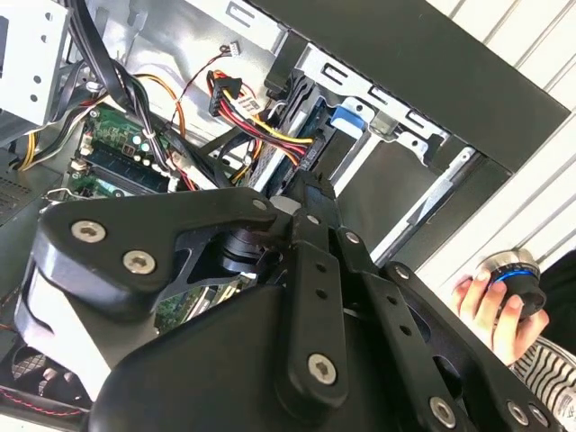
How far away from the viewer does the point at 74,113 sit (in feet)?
1.03

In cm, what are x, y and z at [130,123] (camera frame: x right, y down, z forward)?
(-14.4, -8.4, 32.8)

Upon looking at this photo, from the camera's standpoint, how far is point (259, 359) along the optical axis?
0.07 metres

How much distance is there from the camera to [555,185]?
0.38 meters

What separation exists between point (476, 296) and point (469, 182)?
0.29 metres

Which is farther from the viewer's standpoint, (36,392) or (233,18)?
(36,392)

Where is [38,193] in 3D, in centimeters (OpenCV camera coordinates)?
(-23.2, -1.9, 33.1)

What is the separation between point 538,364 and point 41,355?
75.4 cm

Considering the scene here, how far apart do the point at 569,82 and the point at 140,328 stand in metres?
0.41

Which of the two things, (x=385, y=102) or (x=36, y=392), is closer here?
(x=385, y=102)

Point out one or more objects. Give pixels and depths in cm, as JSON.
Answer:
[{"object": "round knob", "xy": [513, 274], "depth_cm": 40.5}]

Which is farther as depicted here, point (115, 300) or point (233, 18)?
point (233, 18)

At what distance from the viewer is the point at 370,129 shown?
0.19 metres

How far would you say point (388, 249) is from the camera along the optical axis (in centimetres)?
21.0

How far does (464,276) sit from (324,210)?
37.9 centimetres

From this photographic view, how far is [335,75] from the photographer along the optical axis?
0.16m

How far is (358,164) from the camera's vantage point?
197mm

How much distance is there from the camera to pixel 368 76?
6.08 inches
